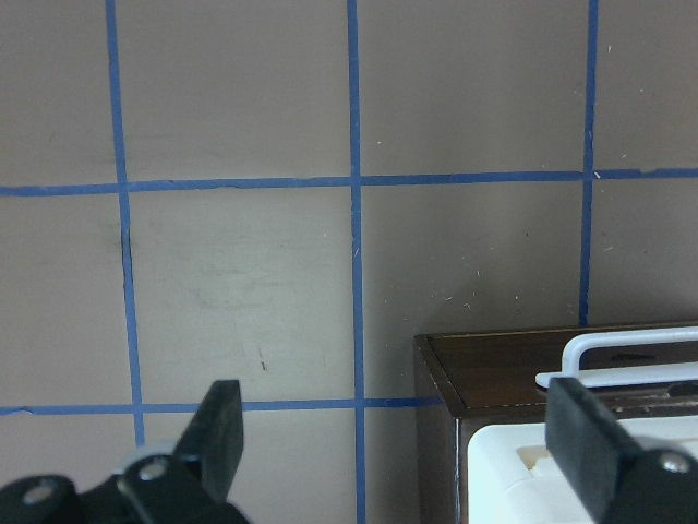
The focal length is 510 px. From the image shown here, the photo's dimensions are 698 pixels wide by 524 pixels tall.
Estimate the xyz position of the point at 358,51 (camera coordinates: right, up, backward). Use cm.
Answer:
(0.1, 20.9, -51.0)

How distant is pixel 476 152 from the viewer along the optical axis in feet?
1.711

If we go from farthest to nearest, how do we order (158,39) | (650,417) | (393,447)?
1. (393,447)
2. (158,39)
3. (650,417)

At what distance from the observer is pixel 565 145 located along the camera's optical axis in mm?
521

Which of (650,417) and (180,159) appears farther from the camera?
(180,159)

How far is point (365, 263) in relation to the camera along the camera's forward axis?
533 mm

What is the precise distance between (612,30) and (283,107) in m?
0.340

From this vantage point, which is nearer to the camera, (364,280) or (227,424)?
(227,424)

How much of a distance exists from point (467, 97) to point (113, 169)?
1.204 ft

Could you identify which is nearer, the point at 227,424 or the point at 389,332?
the point at 227,424

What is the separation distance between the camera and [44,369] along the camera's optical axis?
1.779 ft

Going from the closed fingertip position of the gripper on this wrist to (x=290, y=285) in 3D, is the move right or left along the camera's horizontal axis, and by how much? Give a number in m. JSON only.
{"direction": "left", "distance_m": 0.082}

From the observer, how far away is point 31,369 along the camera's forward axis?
1.778 feet

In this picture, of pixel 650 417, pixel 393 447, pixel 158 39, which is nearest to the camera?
pixel 650 417

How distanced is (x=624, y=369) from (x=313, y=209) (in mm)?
316

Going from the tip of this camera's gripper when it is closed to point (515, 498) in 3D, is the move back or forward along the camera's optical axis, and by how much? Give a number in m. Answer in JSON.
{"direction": "forward", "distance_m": 0.105}

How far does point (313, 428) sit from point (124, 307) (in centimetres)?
23.8

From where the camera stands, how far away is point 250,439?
55.2cm

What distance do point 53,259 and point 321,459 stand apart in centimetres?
35.2

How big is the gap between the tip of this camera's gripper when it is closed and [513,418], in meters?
0.206

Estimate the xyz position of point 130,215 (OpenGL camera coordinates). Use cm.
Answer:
(-23.4, 4.6, -52.5)

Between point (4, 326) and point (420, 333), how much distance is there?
1.442 feet

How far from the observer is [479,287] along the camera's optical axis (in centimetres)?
53.6

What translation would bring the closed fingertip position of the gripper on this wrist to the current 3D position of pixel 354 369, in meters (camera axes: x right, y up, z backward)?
(-0.014, -0.077, -0.385)

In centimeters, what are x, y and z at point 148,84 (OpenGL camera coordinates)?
(-21.0, 17.7, -51.1)

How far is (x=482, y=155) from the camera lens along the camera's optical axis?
522mm

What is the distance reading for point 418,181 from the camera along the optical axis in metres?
0.524
